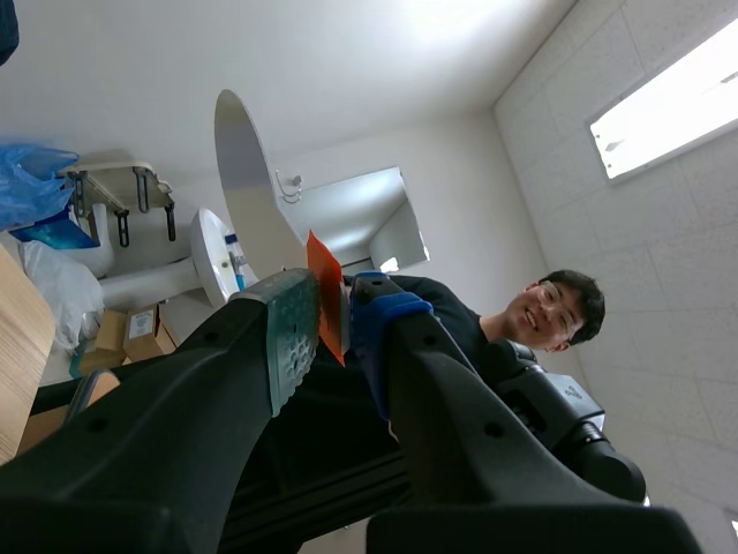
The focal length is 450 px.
Q: distance camera the point at <620, 424>
1) 3.63m
2) 8.00m
3) 5.39m
4) 2.45m
A: 4) 2.45m
Q: Compute the depth of the point at <449, 274> in camera coordinates.
1) 0.80m
2) 1.46m
3) 4.86m
4) 2.66m
A: 4) 2.66m
Q: Along the viewing direction, how far away is the point at <180, 107>?
1) 2.79m
2) 1.76m
A: 2) 1.76m
Q: Find which of the point at <100, 381> and the point at <445, 221> lies farther from the camera.
1) the point at <100, 381>
2) the point at <445, 221>
A: 2) the point at <445, 221>
Q: Can you estimate how far the point at <314, 100> is from the point at <100, 381>?
1) 0.28m
2) 0.91m
3) 0.50m
4) 1.65m
A: 4) 1.65m
Q: Estimate the camera's range to the point at <314, 100>.
1) 1.18m
2) 2.01m
3) 0.70m
4) 0.41m
A: 2) 2.01m
Q: Range to the point at <230, 79>?
1) 0.77m
2) 3.60m
3) 1.67m
4) 7.77m
A: 3) 1.67m
